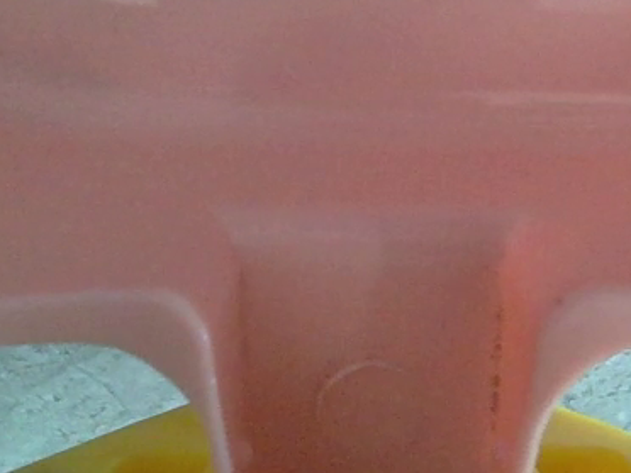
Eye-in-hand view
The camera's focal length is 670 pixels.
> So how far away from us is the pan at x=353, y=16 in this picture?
roughly 0.071 meters
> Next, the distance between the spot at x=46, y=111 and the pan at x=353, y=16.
roughly 0.035 meters
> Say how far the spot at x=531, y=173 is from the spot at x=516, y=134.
roughly 0.009 meters
